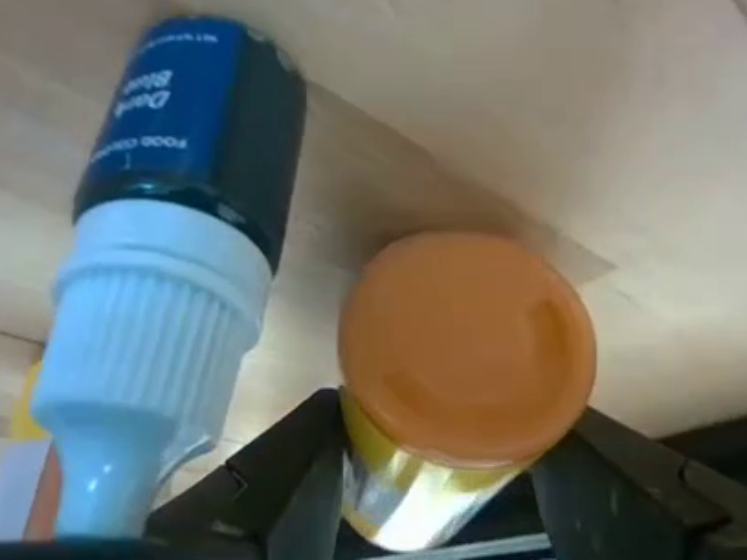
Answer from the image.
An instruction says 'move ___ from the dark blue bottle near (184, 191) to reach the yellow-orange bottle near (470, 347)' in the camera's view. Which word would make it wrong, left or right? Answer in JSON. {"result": "left"}
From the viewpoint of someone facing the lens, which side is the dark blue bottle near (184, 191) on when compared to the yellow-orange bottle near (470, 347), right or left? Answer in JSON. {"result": "right"}
